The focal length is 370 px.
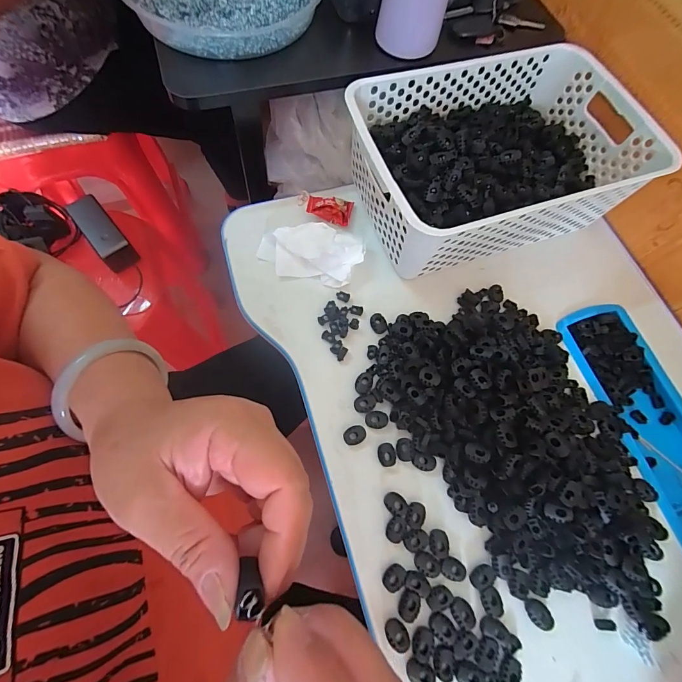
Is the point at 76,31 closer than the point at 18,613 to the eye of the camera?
No

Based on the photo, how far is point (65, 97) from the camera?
601 mm

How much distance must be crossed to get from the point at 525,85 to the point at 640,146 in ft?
0.518

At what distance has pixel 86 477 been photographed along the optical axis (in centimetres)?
22.4

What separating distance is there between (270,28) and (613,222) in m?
0.481

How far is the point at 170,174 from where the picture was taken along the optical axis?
1.085 metres

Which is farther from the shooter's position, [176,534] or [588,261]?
[588,261]

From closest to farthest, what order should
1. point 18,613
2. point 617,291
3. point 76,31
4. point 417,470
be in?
point 18,613 → point 417,470 → point 617,291 → point 76,31

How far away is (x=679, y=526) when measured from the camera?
38.1 cm

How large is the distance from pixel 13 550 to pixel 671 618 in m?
0.500

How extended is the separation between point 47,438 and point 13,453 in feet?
0.062

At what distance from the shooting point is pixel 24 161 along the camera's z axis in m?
0.737

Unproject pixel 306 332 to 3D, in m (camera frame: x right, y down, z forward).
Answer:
(-0.039, -0.010, 0.398)

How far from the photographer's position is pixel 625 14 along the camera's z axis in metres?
0.439

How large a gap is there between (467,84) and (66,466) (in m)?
0.543

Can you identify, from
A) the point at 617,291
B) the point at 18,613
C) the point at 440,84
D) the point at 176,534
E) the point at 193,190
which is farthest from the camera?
the point at 193,190

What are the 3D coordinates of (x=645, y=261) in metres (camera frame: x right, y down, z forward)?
(0.383, -0.103, 0.477)

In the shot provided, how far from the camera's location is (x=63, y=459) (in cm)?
21.6

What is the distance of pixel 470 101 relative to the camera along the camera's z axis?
1.509 feet

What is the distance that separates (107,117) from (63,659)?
85.9 cm

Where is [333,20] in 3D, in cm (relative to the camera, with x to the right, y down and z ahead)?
(-1.0, -40.0, 44.2)

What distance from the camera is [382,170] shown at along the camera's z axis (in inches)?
13.40
